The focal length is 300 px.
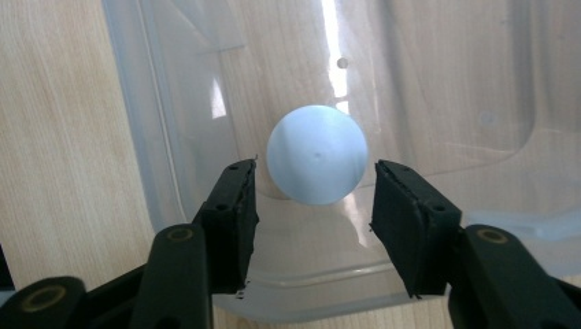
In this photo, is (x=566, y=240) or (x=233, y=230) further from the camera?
(x=566, y=240)

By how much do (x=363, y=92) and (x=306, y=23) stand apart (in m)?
0.051

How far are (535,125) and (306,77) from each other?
14.0cm

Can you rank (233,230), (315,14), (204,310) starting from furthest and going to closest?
1. (315,14)
2. (233,230)
3. (204,310)

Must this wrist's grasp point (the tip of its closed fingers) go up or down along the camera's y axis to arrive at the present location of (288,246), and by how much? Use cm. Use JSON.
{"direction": "down", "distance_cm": 4.4}

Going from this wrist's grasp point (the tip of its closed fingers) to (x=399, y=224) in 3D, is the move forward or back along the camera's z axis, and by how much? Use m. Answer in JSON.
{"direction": "back", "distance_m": 0.029}

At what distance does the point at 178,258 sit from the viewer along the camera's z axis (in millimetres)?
61

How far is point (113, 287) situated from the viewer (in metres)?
0.063

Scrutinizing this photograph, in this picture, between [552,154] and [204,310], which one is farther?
[552,154]

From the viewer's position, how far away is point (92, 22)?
0.544 ft

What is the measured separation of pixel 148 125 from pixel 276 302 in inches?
5.25

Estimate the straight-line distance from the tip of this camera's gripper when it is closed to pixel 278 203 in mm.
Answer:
71

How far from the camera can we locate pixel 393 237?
8.8 centimetres

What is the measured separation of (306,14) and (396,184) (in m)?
0.122

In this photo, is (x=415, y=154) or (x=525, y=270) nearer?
(x=525, y=270)

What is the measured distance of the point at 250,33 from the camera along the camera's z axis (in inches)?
6.59

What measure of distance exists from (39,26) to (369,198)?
0.212 meters

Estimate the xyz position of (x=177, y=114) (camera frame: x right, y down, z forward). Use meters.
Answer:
(-0.065, -0.029, 0.173)

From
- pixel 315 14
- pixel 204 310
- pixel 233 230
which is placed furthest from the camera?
pixel 315 14

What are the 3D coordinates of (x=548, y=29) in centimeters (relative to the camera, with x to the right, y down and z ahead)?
(14.9, -7.7, 17.0)

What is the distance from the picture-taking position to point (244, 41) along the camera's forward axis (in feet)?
0.551

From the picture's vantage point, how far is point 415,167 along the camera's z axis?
0.178 metres

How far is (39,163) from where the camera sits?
175 mm

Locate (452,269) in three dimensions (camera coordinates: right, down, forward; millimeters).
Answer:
(39, 25, 71)

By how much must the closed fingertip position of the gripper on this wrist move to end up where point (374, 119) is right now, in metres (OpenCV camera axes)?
(0.041, -0.032, 0.062)

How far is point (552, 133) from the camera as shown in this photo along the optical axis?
17.8 centimetres

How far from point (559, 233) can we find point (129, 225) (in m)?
0.264
